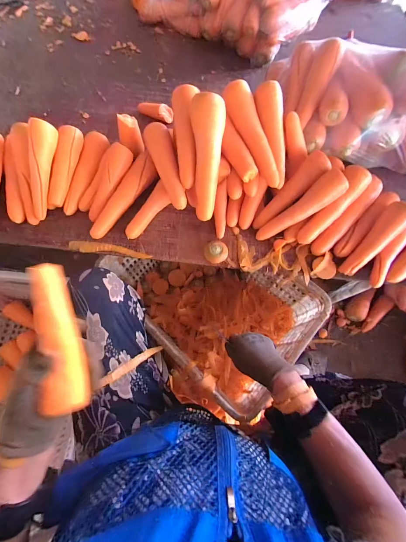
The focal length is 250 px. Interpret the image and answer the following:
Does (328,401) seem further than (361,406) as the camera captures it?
Yes

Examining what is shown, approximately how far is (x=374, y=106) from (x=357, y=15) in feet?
2.372

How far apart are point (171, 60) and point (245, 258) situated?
0.719 metres

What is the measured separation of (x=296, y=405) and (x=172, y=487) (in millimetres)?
216

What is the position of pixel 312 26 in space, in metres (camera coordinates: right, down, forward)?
(0.334, -0.744, 0.751)

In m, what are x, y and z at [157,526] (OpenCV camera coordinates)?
(-0.041, 0.233, 0.226)

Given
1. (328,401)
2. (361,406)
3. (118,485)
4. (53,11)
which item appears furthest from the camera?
(53,11)

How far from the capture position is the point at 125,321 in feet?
1.492

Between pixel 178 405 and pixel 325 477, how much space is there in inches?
9.75

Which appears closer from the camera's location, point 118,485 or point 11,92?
point 118,485

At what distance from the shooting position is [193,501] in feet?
0.853

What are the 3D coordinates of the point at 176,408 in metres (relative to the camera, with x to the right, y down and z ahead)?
(-0.049, 0.251, 0.452)

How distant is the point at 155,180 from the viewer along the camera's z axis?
0.578 metres

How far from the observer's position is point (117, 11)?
868 millimetres

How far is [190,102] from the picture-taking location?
0.481 m

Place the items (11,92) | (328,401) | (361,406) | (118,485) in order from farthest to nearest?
(11,92), (328,401), (361,406), (118,485)

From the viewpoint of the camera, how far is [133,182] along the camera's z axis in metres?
0.568

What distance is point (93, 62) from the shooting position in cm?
76.9

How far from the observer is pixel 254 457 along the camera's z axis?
333 mm

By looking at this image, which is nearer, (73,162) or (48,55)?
(73,162)

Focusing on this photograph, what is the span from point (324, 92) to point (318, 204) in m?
0.241

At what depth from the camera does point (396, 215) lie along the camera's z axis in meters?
0.524

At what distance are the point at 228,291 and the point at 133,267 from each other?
1.036ft
